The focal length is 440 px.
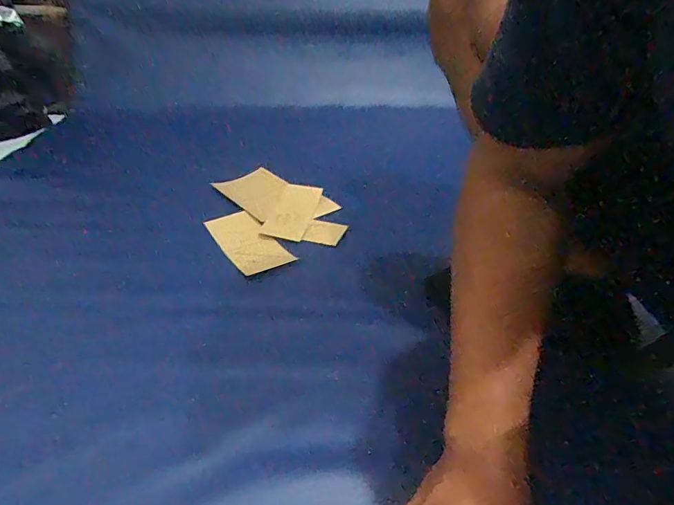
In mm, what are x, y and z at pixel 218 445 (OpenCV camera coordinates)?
(-120, 196, 441)

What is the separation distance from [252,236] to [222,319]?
7.36 inches

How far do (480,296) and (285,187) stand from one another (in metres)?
0.534

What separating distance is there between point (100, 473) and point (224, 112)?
1.427 feet

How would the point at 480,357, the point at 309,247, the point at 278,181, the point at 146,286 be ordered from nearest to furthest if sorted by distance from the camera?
the point at 480,357, the point at 146,286, the point at 309,247, the point at 278,181

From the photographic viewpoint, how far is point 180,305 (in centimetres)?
55.8

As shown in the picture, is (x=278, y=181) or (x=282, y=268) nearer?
(x=282, y=268)

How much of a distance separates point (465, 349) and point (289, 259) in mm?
367

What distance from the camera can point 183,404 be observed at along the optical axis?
47.3 cm

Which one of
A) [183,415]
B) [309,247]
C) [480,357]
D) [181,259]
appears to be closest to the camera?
[480,357]

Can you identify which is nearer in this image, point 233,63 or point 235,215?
point 233,63

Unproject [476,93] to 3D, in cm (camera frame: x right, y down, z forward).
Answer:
(9.3, -10.7, 29.9)

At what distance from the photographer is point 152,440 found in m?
0.442

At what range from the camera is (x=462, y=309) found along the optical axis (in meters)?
0.367

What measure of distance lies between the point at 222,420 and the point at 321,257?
289 mm

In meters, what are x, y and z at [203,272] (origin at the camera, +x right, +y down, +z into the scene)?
(-0.187, 0.028, 0.607)

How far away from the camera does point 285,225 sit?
735 mm

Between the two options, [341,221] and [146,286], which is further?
[341,221]

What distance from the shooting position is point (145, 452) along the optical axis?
0.433m

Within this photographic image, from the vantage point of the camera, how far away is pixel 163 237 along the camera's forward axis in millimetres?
670

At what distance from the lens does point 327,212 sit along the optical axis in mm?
778

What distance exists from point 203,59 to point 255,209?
0.346m

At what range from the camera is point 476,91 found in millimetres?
299
